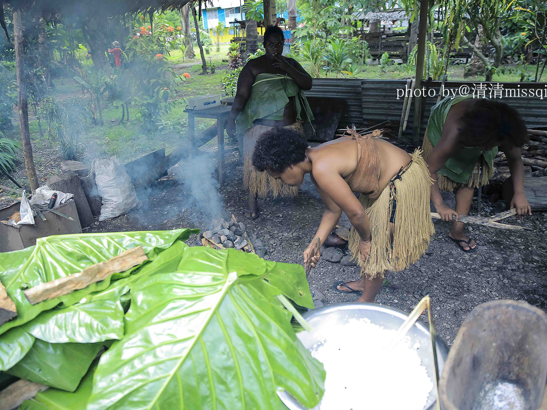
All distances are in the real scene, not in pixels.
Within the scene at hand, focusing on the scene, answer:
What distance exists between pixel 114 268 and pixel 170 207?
11.4 ft

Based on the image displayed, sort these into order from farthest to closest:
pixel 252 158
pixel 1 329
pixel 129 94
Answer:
pixel 129 94 > pixel 252 158 > pixel 1 329

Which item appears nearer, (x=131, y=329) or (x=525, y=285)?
(x=131, y=329)

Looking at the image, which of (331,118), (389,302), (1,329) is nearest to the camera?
(1,329)

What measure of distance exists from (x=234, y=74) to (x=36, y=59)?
4489 millimetres

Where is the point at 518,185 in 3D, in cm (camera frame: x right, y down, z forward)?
(201, -16, 299)

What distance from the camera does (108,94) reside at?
31.2ft

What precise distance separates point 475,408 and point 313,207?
3.44m

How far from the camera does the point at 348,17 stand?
10.6 meters

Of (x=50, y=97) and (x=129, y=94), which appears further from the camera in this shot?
(x=129, y=94)

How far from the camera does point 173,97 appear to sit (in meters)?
10.5

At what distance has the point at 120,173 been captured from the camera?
4.23 metres

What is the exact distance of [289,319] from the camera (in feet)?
3.71

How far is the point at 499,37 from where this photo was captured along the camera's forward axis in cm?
876

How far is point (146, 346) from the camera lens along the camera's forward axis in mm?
969

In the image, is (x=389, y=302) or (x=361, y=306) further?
(x=389, y=302)

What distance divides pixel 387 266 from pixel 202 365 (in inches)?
67.7

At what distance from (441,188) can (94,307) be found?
315 cm

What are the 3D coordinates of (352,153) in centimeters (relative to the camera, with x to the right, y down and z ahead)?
(46, -30, 212)

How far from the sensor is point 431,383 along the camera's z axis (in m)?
1.22

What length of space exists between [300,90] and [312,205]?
137 centimetres

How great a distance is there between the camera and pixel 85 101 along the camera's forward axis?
8.85 meters

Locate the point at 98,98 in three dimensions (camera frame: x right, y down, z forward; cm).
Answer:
(-404, -246, 847)
